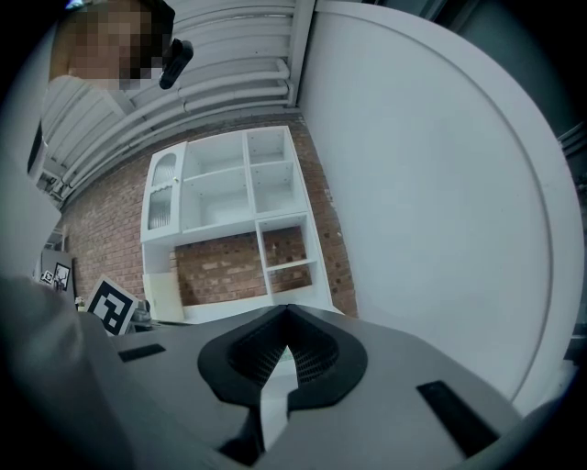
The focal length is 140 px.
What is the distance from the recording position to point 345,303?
0.94 m

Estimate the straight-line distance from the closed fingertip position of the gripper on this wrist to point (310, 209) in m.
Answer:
0.64

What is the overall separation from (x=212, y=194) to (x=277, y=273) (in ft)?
2.36

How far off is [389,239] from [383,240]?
40mm

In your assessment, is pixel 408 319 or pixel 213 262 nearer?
pixel 408 319

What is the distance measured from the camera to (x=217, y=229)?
0.69m

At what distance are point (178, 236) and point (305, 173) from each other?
1.02 metres

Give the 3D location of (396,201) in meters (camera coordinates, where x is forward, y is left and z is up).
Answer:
(0.508, -0.455, 0.150)

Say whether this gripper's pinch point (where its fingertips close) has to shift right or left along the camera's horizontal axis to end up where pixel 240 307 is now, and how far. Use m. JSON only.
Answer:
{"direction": "left", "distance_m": 0.315}

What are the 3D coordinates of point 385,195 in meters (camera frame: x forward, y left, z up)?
(0.562, -0.439, 0.192)

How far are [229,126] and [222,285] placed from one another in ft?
4.86

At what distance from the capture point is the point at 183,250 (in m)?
0.87

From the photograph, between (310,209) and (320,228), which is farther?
(320,228)

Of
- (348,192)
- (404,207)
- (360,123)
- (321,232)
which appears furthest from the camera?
(321,232)

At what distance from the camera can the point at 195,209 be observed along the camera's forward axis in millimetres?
801

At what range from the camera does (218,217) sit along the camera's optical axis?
0.88m

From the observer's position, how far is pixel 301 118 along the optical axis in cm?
122.9

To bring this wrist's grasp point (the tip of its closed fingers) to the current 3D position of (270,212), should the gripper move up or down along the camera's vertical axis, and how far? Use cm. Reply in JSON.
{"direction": "up", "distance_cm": 17.1}

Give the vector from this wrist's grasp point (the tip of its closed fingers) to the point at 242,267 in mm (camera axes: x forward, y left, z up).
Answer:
(801, 329, -163)

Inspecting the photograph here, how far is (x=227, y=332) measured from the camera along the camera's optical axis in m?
0.06

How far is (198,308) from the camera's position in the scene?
29.39 inches

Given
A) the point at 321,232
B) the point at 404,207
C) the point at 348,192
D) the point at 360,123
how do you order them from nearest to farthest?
1. the point at 404,207
2. the point at 360,123
3. the point at 348,192
4. the point at 321,232

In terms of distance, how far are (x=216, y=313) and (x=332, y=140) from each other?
4.678ft

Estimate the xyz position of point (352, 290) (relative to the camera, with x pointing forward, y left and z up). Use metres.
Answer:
(0.963, -0.462, -0.414)

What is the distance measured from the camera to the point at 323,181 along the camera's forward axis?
1102 millimetres

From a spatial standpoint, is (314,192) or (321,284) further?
(314,192)

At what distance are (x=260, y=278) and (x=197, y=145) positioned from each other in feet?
3.35
